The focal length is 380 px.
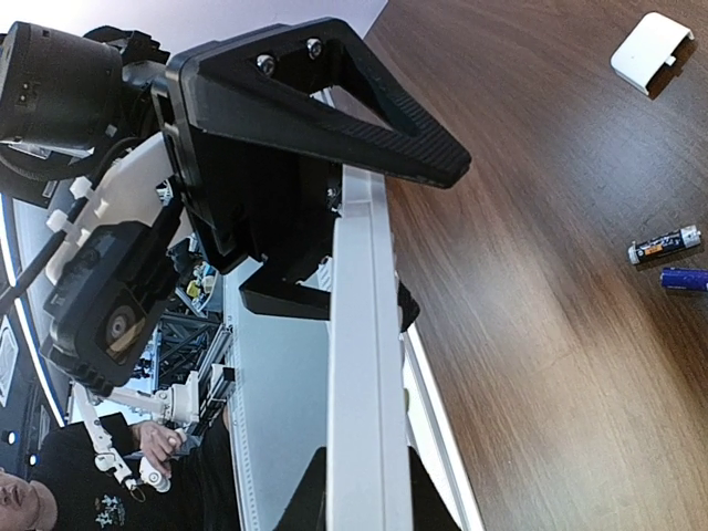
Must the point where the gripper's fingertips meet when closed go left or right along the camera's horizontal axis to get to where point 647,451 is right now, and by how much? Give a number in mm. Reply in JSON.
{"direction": "right", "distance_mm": 149}

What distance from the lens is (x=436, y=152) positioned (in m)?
0.094

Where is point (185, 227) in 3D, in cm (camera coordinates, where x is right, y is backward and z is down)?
(-7.3, -14.7, -1.5)

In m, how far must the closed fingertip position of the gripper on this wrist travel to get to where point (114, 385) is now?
0.085

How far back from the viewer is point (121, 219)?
0.120 meters

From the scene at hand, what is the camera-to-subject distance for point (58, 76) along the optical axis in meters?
0.103

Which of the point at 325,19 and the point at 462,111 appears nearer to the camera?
the point at 325,19

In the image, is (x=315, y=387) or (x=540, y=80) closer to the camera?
(x=540, y=80)

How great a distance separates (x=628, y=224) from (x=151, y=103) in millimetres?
256

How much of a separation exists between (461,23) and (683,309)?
0.346m

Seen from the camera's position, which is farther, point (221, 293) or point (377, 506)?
point (221, 293)

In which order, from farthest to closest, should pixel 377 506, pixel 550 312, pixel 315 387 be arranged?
pixel 315 387
pixel 550 312
pixel 377 506

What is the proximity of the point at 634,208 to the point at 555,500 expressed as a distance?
179 millimetres

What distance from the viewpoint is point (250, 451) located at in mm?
583

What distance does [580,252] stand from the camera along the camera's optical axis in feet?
0.663

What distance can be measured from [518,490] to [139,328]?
232 millimetres

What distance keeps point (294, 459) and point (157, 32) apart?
0.706 meters

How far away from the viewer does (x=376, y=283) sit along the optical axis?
0.084 metres

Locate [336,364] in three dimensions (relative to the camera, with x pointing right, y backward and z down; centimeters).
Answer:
(-0.4, -7.2, 2.0)

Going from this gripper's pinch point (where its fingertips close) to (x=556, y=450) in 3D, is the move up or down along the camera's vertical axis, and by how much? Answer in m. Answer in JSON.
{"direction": "down", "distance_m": 0.057}

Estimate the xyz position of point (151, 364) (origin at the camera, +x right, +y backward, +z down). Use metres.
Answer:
(-2.000, -3.138, 0.972)

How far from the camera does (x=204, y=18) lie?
497 mm

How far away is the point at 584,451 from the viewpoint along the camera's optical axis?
169mm

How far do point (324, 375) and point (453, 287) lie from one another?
0.675 ft

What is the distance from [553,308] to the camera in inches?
8.30

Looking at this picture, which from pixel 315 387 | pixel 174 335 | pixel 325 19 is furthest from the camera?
pixel 174 335

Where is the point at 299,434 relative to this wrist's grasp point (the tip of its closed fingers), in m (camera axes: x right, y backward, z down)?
(-0.079, -0.354, 0.166)
